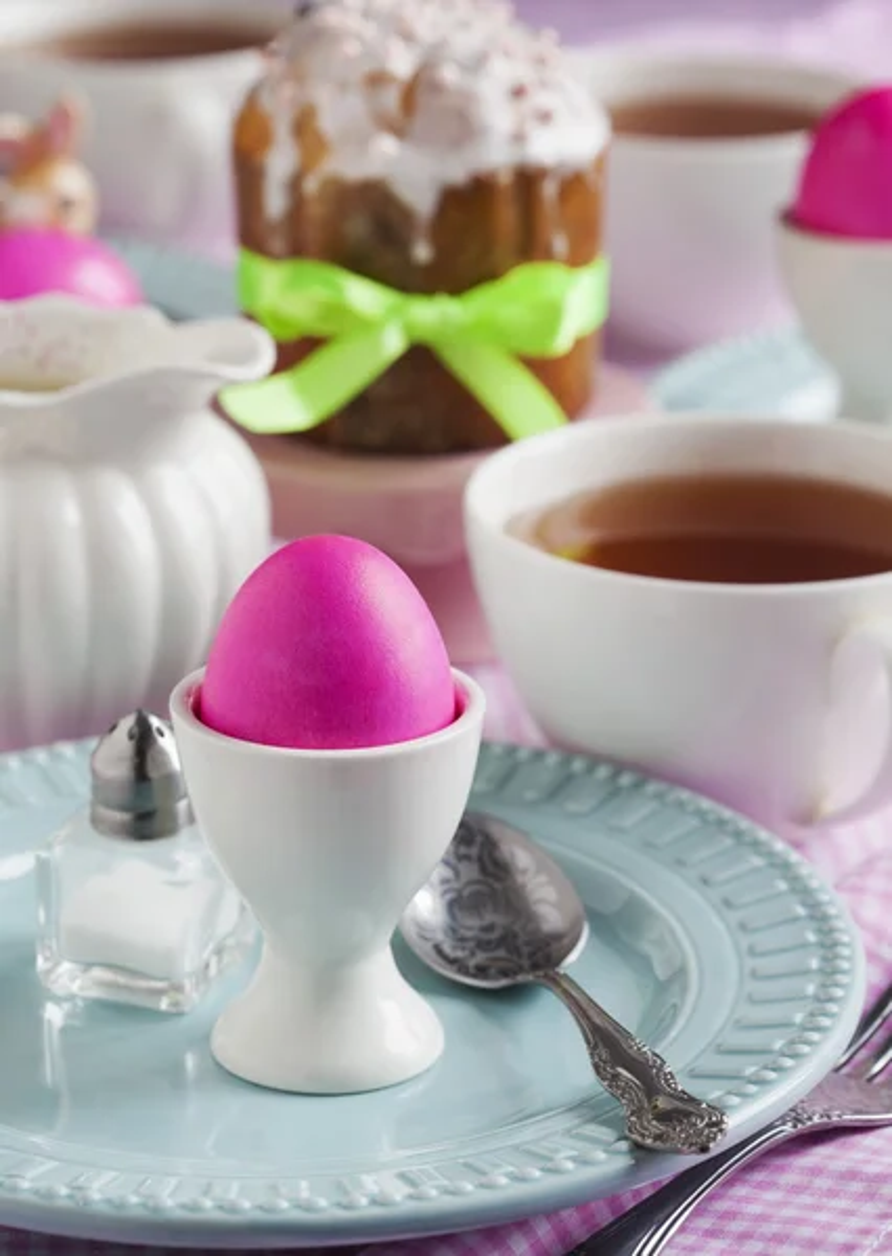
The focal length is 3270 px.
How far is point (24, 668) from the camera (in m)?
0.676
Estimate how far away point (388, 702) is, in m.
0.549
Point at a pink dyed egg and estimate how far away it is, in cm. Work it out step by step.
Pixel: (327, 654)
Edge pixels: (208, 658), (444, 649)
Apparent span = √((444 - 208)² + (658 - 649)²) = 236 px
True span ≈ 4.0 cm
Depth = focal length · true span / apparent span = 3270 · 4.0 / 236 = 55.4 cm
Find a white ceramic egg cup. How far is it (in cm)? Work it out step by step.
Pixel: (327, 890)
Edge pixels: (323, 1091), (331, 752)
Apparent span = √((331 - 323)² + (1091 - 752)²) = 339 px
True span ≈ 5.8 cm
Depth = focal length · true span / apparent span = 3270 · 5.8 / 339 = 55.9 cm
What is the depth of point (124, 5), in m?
1.055
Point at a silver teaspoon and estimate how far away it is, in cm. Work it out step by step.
Pixel: (534, 943)
Edge pixels: (447, 855), (702, 1152)
Apparent span = √((702 - 447)² + (1152 - 855)²) = 391 px
True span ≈ 7.3 cm
Depth = focal length · true span / apparent span = 3270 · 7.3 / 391 = 61.1 cm
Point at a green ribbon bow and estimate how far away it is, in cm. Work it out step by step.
Pixel: (407, 323)
Edge pixels: (223, 394), (604, 319)
Apparent span = √((604 - 223)² + (394 - 319)²) = 388 px
True span ≈ 9.0 cm
Depth = focal length · true span / apparent span = 3270 · 9.0 / 388 = 75.9 cm
